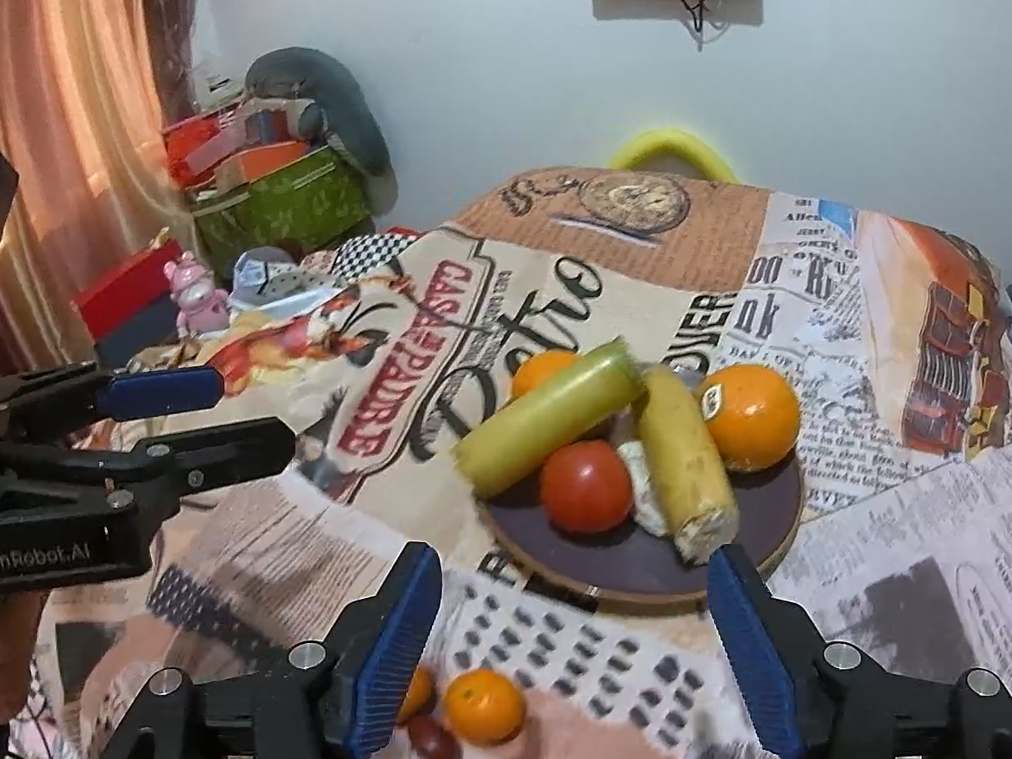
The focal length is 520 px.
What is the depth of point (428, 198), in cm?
151.1
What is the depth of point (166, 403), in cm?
16.1
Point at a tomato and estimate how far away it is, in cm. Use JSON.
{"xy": [583, 480], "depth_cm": 25.3}
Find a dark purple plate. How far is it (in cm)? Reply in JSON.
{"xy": [625, 562], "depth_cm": 25.9}
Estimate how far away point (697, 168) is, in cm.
117.5
